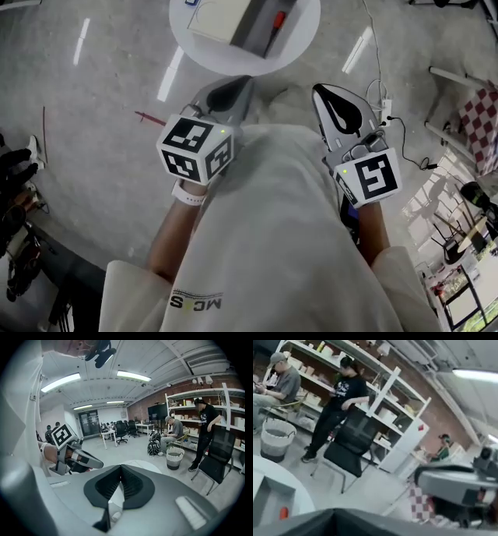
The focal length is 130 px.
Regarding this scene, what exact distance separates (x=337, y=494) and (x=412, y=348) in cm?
292.7

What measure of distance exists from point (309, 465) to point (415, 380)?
3.176 m

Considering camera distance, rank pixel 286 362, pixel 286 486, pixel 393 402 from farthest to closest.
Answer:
1. pixel 393 402
2. pixel 286 362
3. pixel 286 486

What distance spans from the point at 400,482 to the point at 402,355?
3.032 meters

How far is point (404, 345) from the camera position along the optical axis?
2.516 meters

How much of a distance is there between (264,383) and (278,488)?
7.578 feet

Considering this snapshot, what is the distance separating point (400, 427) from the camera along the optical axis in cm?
307.4

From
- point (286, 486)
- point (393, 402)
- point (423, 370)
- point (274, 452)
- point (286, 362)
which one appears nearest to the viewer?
point (286, 486)

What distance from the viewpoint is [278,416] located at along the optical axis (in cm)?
204.3

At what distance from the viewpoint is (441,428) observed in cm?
433.7

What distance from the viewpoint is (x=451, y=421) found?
4.397 m

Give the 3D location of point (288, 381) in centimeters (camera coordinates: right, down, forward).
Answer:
(-103.4, -73.7, 134.1)

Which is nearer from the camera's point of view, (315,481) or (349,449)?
(315,481)

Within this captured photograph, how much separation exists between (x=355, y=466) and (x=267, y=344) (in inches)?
103.09

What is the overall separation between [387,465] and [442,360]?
251.7 centimetres

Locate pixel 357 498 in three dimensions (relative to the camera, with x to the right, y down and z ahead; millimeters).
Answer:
(-225, 857, 1771)

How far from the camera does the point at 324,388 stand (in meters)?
2.535

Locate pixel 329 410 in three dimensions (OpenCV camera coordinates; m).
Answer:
(-0.614, -0.393, 1.706)

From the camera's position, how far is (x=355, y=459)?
1.705 m

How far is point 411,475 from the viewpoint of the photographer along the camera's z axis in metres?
3.843

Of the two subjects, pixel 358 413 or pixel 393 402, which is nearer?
pixel 358 413

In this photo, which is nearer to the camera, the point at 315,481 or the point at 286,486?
the point at 286,486

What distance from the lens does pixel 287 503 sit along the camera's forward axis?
363mm
